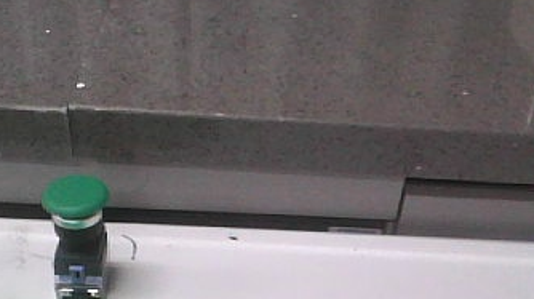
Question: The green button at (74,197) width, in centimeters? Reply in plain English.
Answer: For the green button at (74,197), the width is 3.7 cm.

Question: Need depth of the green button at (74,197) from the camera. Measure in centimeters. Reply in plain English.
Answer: The camera is separated from the green button at (74,197) by 45.5 cm.

